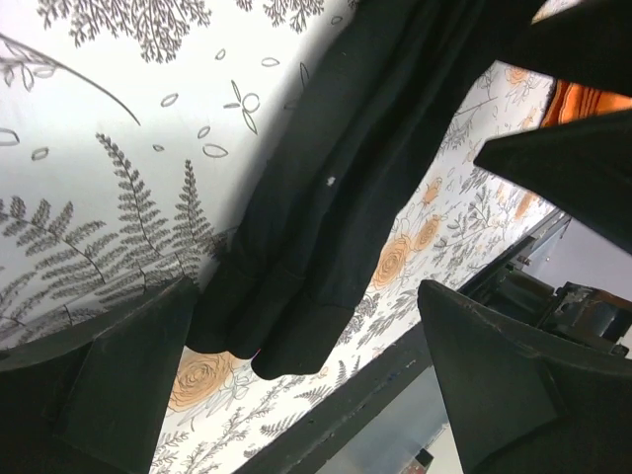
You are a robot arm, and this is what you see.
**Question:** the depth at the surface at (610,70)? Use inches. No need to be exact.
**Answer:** About 8 inches.

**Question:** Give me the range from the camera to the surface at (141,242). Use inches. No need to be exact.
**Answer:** About 5 inches.

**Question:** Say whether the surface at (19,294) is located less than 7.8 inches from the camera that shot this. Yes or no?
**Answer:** Yes.

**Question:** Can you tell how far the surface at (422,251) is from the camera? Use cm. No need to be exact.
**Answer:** About 30 centimetres.

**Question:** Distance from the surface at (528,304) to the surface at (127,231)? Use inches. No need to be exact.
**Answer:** About 18 inches.

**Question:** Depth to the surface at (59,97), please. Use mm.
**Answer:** About 95 millimetres.

